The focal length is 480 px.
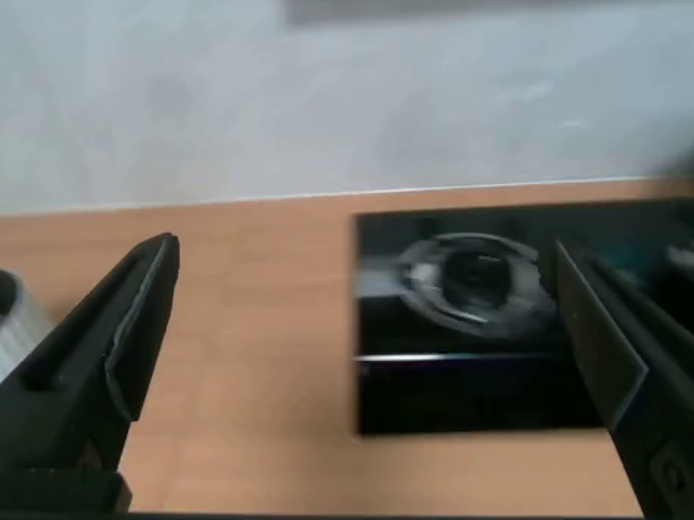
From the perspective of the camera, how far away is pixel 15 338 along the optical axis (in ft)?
1.380

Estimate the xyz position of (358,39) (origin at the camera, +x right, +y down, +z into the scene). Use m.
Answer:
(0.017, -0.320, 0.692)

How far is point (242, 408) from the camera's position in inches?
20.64

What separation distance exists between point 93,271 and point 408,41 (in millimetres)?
583

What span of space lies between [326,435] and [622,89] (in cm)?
68.1

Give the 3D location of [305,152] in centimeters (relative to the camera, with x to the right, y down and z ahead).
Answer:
(-7.2, -18.6, 82.5)

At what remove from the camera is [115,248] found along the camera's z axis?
759 mm

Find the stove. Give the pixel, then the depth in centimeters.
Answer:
[522,335], 58.4 centimeters

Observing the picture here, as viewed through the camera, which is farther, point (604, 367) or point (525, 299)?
point (525, 299)

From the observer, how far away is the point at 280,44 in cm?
69.7

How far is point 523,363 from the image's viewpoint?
21.94 inches

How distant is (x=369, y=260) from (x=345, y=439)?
27.9cm

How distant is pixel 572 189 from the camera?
83.5 cm

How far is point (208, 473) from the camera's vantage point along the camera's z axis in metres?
0.470

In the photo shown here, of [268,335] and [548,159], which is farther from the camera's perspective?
[548,159]

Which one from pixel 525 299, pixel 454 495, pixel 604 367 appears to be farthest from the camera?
pixel 525 299

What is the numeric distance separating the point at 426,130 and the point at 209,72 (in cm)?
35.7

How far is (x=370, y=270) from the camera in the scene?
0.683 metres
